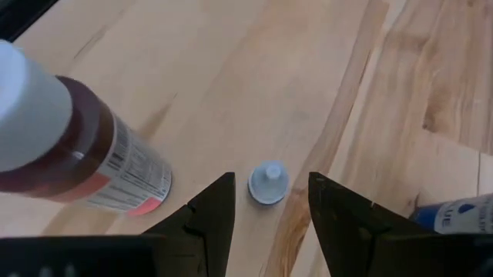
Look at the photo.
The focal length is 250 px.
After turning the image 90 degrees counterclockwise, is the larger dark-red bottle at <85, 158> below or above the blue-labelled bottle at <462, 215>?
below
Moving your eyes downward from the top of the picture, which do you hit first: the larger dark-red bottle at <85, 158> or the blue-labelled bottle at <462, 215>?
the larger dark-red bottle
From the camera's view, if a tape measure were pulled out from the gripper to reach the larger dark-red bottle at <85, 158>, which way would it extend, left or right?
left
